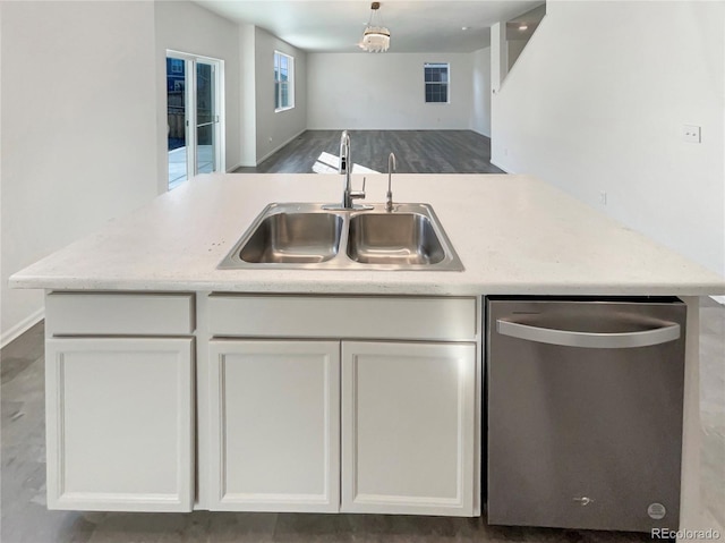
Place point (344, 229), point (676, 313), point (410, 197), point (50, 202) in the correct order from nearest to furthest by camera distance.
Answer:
1. point (676, 313)
2. point (344, 229)
3. point (410, 197)
4. point (50, 202)

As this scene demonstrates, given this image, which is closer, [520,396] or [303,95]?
[520,396]

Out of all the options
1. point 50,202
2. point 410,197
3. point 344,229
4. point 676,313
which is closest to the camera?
point 676,313

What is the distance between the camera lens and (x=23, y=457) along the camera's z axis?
1.95 metres

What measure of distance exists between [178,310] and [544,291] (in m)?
0.87

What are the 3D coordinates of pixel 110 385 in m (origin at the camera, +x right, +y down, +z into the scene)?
(-0.63, 0.28, 1.41)

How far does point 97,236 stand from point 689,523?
1788 millimetres

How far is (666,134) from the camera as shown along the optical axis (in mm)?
4016

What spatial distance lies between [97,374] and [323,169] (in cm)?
833

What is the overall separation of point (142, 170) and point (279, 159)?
6314mm

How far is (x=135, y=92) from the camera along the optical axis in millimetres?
4613

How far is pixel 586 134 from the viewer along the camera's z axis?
18.4 feet

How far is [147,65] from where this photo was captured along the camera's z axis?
16.0 ft

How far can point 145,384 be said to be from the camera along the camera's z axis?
1.41m

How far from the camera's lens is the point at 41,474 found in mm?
1845

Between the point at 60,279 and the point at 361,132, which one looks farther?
the point at 361,132

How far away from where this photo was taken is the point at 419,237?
2.06 meters

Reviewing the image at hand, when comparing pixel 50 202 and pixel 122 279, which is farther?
pixel 50 202

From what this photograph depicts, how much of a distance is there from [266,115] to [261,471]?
34.8 feet

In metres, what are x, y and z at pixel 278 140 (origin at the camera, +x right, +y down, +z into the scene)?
(-1.90, -2.96, 12.73)

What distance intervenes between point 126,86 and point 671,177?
4.11 meters

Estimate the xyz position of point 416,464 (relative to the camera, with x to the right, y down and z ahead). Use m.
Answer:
(0.14, 0.49, 1.43)

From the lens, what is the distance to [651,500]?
139 cm
